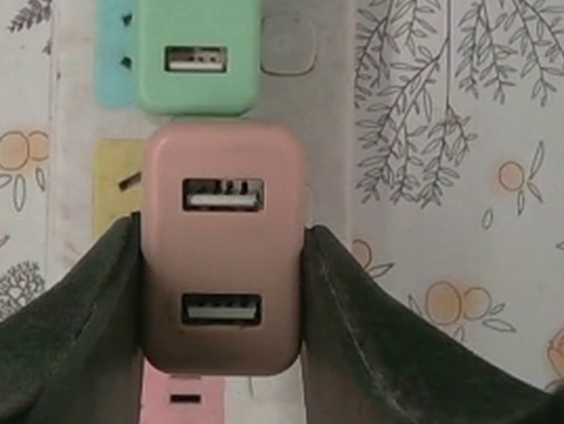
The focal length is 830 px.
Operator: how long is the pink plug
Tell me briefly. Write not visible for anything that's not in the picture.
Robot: Best guess, 4.0 cm.
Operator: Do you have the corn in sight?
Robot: No
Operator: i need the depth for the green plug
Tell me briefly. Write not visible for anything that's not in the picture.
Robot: I'd say 16.4 cm.
